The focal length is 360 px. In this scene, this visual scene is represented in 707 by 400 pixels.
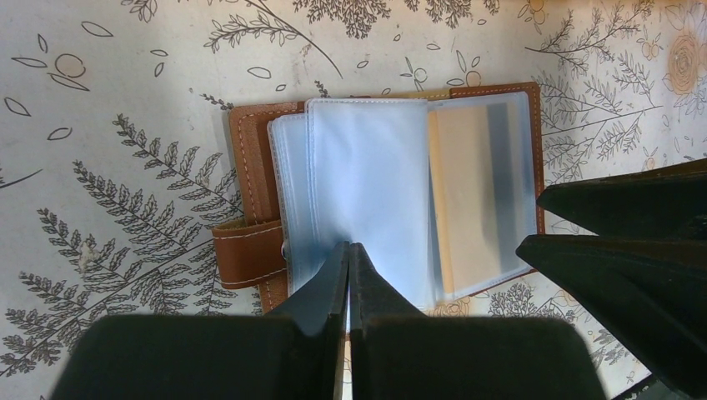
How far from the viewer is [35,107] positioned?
0.108 meters

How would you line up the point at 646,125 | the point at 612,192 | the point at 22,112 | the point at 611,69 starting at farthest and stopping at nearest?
the point at 646,125 → the point at 611,69 → the point at 612,192 → the point at 22,112

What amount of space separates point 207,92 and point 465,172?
116mm

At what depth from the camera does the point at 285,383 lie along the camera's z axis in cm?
3.2

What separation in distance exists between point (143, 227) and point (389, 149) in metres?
0.096

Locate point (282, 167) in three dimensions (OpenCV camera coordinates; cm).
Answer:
(-2.6, -1.3, 12.9)

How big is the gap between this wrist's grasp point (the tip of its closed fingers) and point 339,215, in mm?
17

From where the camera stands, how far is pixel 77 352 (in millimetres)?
31

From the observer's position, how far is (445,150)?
0.162 meters

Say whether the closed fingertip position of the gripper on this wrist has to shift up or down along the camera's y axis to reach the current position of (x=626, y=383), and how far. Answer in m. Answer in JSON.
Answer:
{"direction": "down", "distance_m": 0.117}

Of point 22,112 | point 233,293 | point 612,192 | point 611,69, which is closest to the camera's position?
point 22,112

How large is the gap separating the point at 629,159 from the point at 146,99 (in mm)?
282

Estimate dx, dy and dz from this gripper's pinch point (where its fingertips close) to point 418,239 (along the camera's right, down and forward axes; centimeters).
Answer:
(3.0, -0.3, 0.9)

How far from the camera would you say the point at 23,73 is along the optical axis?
10.6 cm

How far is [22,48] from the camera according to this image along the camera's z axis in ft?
0.346

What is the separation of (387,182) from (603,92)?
16.9 cm

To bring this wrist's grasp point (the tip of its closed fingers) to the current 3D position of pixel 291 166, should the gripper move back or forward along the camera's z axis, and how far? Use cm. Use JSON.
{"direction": "back", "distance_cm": 1.8}

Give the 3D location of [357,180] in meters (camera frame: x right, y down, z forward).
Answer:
(0.001, -0.009, 0.143)

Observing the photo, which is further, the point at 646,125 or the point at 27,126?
the point at 646,125

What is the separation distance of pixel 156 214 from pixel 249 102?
0.171 ft

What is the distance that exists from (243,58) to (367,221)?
3.07 inches

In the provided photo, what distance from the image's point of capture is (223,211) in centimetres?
13.4

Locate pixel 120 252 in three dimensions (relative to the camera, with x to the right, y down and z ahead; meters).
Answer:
(-0.080, 0.017, 0.121)

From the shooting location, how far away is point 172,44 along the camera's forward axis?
0.121m

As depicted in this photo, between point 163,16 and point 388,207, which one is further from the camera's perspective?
point 388,207

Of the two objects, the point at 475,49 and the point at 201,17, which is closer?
the point at 201,17

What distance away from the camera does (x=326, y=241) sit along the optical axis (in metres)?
0.140
